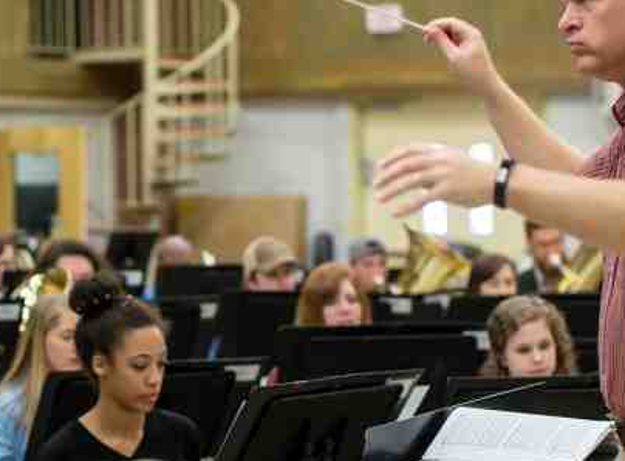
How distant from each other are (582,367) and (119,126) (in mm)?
11353

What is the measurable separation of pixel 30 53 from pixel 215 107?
1.85 metres

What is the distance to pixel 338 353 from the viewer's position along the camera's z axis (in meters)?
5.94

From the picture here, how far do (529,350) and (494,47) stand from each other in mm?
10628

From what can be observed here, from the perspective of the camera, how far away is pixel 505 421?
10.7 feet

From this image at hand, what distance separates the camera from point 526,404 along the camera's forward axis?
4131mm

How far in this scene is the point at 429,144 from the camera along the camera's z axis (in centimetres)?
241

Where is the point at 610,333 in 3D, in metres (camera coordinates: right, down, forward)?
(0.50, 0.17, 2.89)

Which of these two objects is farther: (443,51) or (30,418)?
(30,418)

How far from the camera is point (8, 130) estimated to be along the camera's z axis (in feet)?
53.1

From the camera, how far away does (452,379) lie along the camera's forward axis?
452 centimetres

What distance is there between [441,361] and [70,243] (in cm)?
286

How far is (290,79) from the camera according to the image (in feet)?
55.4

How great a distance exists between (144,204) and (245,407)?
12080 mm

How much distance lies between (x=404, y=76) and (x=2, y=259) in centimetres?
728

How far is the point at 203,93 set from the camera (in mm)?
16976

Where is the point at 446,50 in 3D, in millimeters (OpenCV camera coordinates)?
(236, -318, 3071)

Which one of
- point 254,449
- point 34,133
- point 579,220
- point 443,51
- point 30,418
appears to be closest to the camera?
point 579,220

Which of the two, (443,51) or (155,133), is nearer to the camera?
(443,51)

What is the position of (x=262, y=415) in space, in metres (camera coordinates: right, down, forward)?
(-0.13, 0.47, 4.36)

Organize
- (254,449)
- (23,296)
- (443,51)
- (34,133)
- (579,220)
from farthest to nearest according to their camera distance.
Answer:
(34,133), (23,296), (254,449), (443,51), (579,220)

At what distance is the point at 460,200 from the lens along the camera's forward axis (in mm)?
2400

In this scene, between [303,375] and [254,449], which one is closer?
[254,449]
